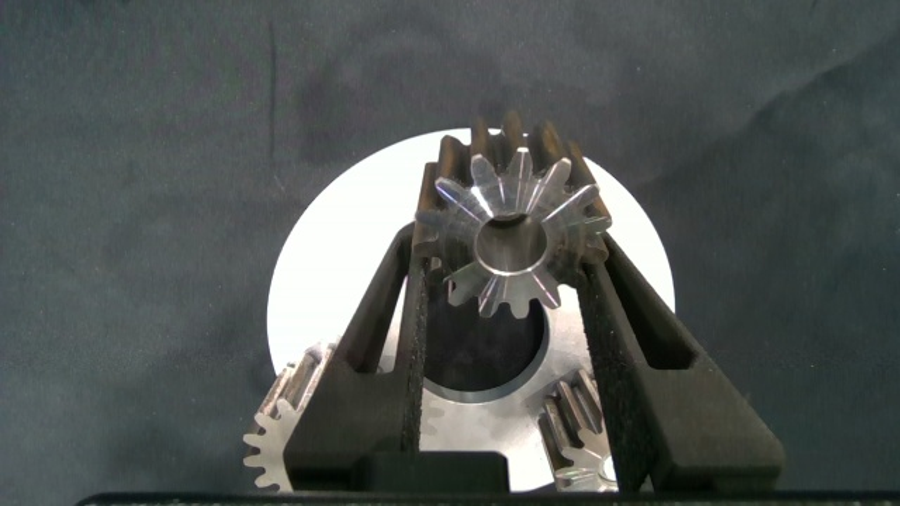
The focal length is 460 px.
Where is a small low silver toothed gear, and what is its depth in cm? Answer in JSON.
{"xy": [526, 231], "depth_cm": 10.4}
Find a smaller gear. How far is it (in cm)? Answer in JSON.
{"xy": [580, 456], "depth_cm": 13.6}
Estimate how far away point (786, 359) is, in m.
0.169
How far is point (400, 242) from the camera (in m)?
0.113
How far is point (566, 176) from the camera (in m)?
0.095
